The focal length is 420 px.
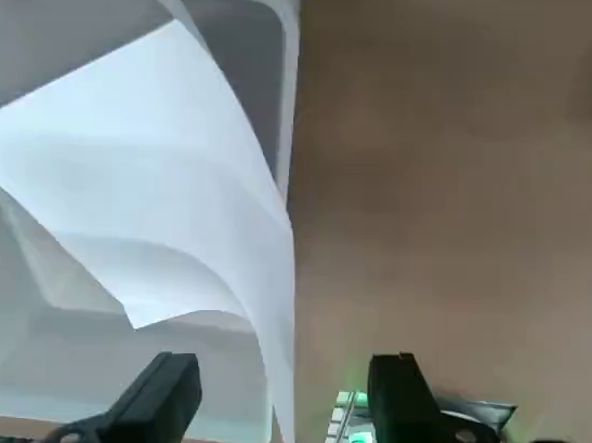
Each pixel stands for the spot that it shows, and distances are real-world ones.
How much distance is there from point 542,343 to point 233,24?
37.0 cm

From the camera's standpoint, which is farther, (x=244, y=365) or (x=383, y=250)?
(x=244, y=365)

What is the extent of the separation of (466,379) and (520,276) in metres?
0.16

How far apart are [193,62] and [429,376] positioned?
1.207ft

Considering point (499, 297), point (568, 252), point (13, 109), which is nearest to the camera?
point (13, 109)

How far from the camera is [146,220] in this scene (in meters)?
0.32

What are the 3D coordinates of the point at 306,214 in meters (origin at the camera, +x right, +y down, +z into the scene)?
(0.008, -0.005, 0.306)

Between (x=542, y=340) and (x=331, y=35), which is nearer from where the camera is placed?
(x=331, y=35)

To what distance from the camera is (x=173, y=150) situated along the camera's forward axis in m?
0.28

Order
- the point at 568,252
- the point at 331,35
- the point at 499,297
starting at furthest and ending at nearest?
the point at 499,297, the point at 568,252, the point at 331,35

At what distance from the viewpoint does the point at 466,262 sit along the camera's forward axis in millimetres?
320

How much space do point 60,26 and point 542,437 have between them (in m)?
0.62

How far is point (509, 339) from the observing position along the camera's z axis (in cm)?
37.5

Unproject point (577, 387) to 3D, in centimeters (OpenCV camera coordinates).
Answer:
(29.0, 17.1, 41.2)

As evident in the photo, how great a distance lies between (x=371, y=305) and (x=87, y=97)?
0.26m

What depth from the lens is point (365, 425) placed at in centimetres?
47.2

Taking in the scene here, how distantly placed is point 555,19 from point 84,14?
0.25m

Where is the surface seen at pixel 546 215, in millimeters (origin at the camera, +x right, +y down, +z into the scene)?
(176, -4, 286)

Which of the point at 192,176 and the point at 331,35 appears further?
the point at 192,176

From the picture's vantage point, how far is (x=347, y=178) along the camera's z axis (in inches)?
11.17

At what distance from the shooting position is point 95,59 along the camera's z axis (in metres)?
0.25

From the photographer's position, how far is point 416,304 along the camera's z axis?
35.6 centimetres

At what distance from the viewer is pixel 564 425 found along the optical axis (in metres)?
0.46
